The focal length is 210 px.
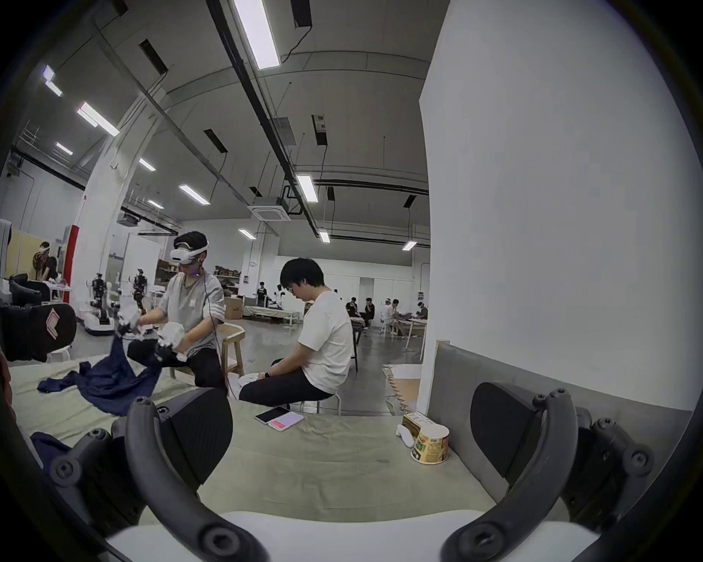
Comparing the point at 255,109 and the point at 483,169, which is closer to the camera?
the point at 483,169

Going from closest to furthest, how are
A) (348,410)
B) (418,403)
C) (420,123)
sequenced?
(418,403) → (348,410) → (420,123)

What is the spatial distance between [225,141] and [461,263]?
7.049 meters

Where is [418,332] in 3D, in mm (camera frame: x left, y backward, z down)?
(-2281, -6873, 1762)

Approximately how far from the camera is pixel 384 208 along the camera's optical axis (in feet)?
28.566

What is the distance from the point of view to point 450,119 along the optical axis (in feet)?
3.305

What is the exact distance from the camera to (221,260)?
8.562 meters

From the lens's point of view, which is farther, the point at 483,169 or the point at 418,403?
the point at 418,403

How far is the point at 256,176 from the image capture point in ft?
22.140

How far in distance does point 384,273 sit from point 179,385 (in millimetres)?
8478

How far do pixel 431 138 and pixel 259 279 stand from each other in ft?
28.137

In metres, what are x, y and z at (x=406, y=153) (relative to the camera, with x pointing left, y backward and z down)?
(-1.567, -5.272, -3.645)

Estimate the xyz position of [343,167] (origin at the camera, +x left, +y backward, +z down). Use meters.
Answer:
(0.244, -6.251, -3.665)

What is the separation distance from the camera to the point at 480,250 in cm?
79.1

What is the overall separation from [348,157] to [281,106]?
8.417 feet

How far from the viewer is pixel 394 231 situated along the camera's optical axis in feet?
31.066

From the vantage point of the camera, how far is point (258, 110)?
2.310m

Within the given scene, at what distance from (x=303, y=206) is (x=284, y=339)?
3706 mm

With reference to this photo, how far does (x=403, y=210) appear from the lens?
8676 millimetres

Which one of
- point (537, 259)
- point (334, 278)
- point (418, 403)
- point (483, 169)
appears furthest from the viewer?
point (334, 278)

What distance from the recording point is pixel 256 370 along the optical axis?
2.626 m

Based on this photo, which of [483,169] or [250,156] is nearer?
[483,169]

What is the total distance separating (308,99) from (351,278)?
665.8 centimetres
